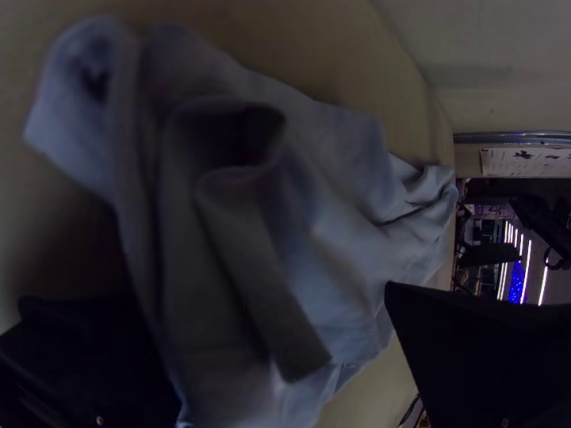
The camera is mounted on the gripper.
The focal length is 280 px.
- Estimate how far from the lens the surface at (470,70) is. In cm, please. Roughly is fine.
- 39 cm.
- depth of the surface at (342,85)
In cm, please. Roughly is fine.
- 19 cm.
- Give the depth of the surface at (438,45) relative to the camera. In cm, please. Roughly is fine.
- 34 cm.
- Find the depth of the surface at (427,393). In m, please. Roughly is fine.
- 0.06 m.
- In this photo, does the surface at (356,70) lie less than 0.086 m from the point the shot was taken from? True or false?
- False.
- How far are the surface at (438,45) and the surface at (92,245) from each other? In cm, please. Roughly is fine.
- 50 cm.
